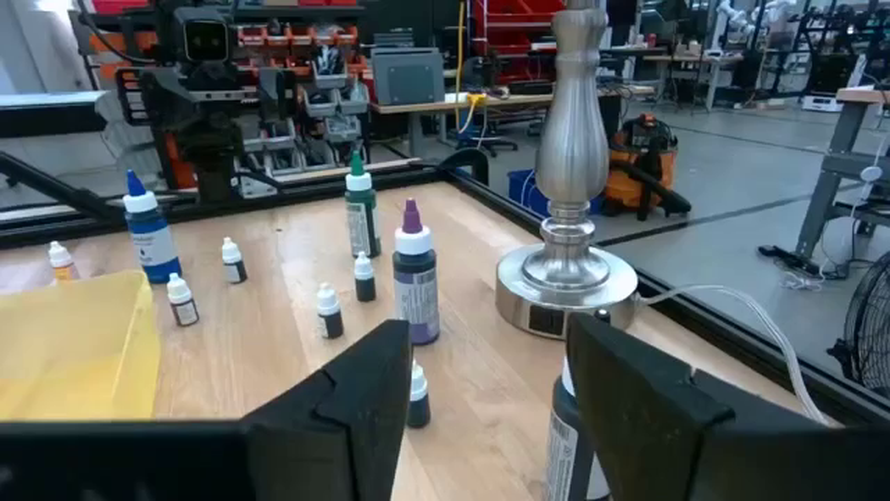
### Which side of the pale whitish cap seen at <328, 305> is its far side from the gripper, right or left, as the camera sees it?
left

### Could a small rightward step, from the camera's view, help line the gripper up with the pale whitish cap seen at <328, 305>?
no

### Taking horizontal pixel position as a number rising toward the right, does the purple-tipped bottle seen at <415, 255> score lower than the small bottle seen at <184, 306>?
no

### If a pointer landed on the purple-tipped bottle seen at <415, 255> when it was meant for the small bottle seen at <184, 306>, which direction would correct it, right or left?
left

